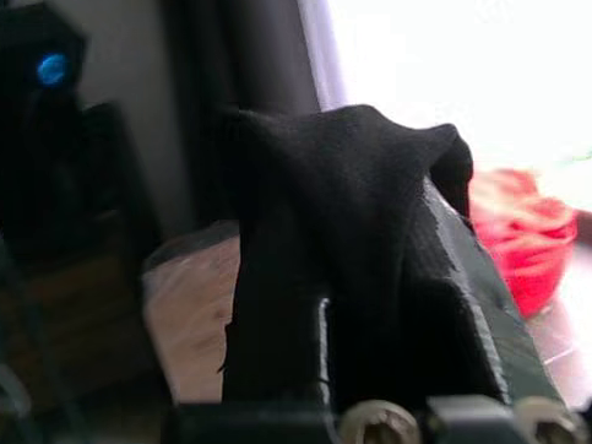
Tell me how far it is between pixel (559, 424) and pixel (307, 21). No need to be exact. Reply in plain English. Answer: Taking depth into account, pixel (559, 424) and pixel (307, 21) are 1.10 meters apart.
Tell me how far it is between pixel (384, 407) and pixel (277, 368). No need to be exact. Reply in plain English. Answer: Taking depth into account, pixel (384, 407) and pixel (277, 368) are 0.02 meters apart.
Tell me how far it is between pixel (508, 396) and pixel (438, 426). No need to be exact. Reply in plain English. Answer: Taking depth into account, pixel (508, 396) and pixel (438, 426) are 0.02 meters apart.
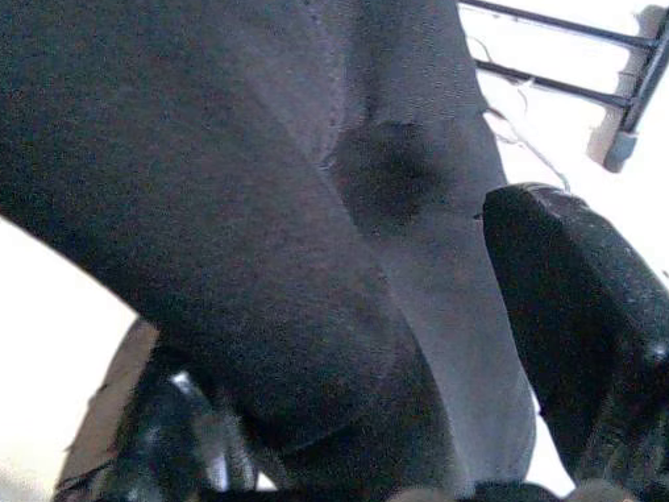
Tell me how far it is between the dark cloth located at (236, 171) and pixel (279, 453). No need to be exact. Reply in plain English. Answer: Taking depth into account, the dark cloth located at (236, 171) and pixel (279, 453) are 0.04 meters apart.
Tell me how far it is between pixel (623, 124) and pixel (663, 303). No need to be exact. Reply in plain English. Answer: Taking depth into account, pixel (623, 124) and pixel (663, 303) are 0.86 meters apart.
Tell me how far it is between pixel (565, 112) and pixel (50, 339). No need to be exact. Reply in plain English. Answer: Taking depth into account, pixel (565, 112) and pixel (50, 339) are 0.89 meters apart.
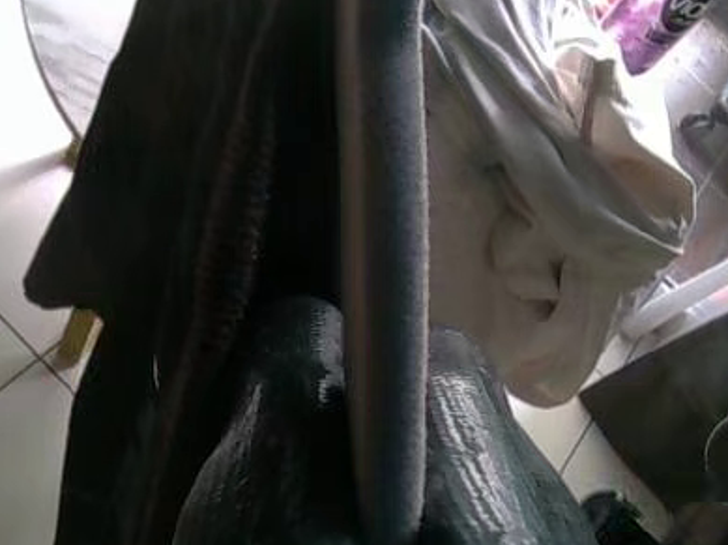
Tell me how far it is between pixel (631, 23) and pixel (352, 358). No need to be exact. Reply in plain English. Answer: Taking depth into account, pixel (631, 23) and pixel (352, 358) are 0.64 meters apart.
Tell me how far it is between pixel (231, 143) and pixel (601, 53). No need to be exact. Reply in plain English. Answer: Taking depth into account, pixel (231, 143) and pixel (601, 53) are 0.42 meters apart.
Tell me how far it is between pixel (75, 38) and pixel (378, 34). No need to be exact. Reply in plain English. Answer: Taking depth into account, pixel (75, 38) and pixel (378, 34) are 0.48 meters apart.
